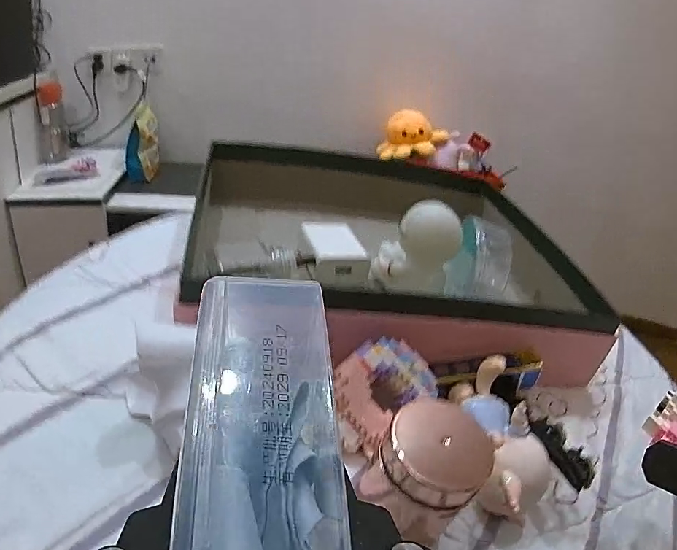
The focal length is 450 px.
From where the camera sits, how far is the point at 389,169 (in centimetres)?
43.1

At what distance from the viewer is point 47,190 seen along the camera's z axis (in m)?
1.013

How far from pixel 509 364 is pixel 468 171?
1199 mm

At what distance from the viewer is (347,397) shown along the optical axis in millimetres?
202

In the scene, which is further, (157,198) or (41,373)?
(157,198)

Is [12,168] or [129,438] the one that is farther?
[12,168]

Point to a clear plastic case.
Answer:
(260, 451)

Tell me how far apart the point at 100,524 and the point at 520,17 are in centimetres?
165.1

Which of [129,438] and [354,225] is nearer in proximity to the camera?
[129,438]

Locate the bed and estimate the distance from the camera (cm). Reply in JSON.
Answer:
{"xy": [31, 459], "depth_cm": 15.2}

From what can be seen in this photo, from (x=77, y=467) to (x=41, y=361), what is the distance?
7.6 centimetres

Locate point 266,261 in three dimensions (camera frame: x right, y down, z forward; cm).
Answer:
(-4.5, -0.9, 28.5)

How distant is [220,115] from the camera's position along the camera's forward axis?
1327 mm

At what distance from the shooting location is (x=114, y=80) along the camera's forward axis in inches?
46.81

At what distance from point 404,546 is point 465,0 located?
1539 mm

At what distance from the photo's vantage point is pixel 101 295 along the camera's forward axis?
260 mm

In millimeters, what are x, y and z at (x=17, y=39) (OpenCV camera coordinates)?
(-853, -744, 923)

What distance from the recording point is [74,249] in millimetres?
1080

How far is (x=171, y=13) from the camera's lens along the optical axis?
1131 millimetres
